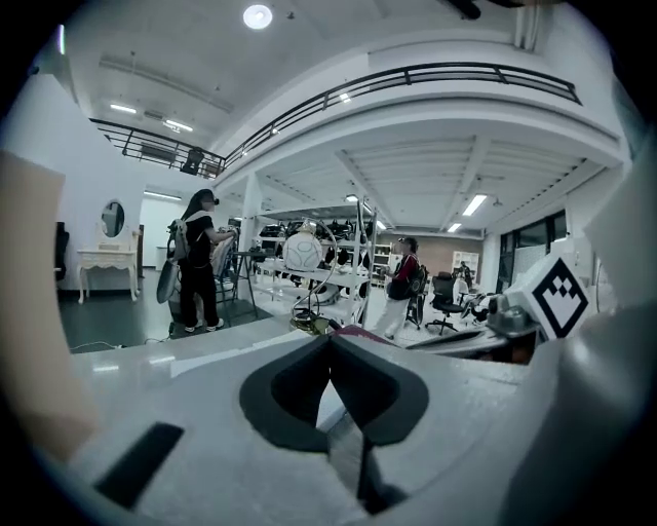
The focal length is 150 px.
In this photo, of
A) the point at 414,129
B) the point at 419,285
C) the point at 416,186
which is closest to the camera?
the point at 414,129

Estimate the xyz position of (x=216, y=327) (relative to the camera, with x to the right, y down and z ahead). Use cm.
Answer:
(-140.1, 86.7, 159.0)

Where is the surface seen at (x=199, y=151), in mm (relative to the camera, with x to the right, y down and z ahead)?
(-3862, -3199, 3279)

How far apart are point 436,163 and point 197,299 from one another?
3.981 m

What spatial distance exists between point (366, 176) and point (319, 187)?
1.307m

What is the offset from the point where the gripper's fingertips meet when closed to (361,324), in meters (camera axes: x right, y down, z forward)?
(0.447, 0.849, 1.877)

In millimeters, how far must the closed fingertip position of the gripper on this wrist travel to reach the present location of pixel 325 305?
1822

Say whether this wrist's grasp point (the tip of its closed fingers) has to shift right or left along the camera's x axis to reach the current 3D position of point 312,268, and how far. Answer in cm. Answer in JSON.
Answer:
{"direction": "left", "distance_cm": 5.9}

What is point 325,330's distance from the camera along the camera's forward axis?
527 mm

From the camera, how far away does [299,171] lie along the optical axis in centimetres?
292.4

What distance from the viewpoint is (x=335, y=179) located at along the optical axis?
10.439 feet

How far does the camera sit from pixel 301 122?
176.3 cm

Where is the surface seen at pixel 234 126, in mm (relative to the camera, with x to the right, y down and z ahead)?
(-3382, -4734, 4060)

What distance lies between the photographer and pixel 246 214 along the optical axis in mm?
2468

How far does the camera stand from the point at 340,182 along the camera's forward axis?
3284 millimetres

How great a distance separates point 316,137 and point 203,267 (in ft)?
6.842

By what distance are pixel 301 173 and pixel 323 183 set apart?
2.069ft

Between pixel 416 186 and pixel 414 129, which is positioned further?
pixel 416 186

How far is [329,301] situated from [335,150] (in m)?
1.991

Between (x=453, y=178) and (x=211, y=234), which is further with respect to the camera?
(x=453, y=178)

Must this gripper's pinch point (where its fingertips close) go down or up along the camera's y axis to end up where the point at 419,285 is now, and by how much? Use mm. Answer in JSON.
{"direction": "down", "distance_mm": 339}

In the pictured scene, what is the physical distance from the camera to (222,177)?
3.239 m

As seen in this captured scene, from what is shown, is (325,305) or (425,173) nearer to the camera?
(325,305)

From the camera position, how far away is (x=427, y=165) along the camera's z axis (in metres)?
2.126

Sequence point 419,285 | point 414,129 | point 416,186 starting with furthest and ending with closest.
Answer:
point 416,186 → point 419,285 → point 414,129

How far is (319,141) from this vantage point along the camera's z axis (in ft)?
5.605

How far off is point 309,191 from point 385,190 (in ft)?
6.552
